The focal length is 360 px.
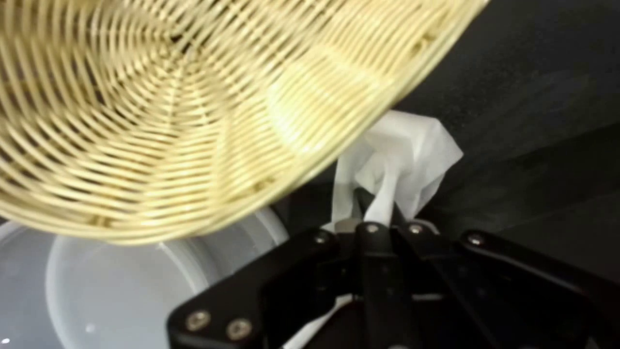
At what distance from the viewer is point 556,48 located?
166mm

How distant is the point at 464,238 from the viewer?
121 mm

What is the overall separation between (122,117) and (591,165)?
0.221 meters

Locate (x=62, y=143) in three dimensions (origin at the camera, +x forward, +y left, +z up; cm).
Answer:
(14.0, 9.8, 1.2)

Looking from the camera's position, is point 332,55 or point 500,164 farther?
point 500,164

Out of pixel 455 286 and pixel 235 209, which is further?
pixel 235 209

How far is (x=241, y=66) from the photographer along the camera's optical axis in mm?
163

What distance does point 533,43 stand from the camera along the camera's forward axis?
0.543 ft

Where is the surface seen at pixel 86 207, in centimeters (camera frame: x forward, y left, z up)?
(12.9, 8.1, -1.2)

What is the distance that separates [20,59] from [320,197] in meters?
0.135

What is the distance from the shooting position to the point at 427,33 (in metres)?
0.115

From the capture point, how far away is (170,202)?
0.131 meters

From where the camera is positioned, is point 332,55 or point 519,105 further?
point 519,105

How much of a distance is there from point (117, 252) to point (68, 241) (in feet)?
0.076

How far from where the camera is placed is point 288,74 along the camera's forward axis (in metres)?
0.158

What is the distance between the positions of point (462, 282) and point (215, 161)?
0.100 metres

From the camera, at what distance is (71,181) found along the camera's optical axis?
13.3 centimetres

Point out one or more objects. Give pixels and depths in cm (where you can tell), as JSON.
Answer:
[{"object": "crumpled white wipe", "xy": [411, 155], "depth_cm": 14.9}, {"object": "wicker basket", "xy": [300, 126], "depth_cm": 13.2}, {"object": "clear plastic lid", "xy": [121, 291]}]
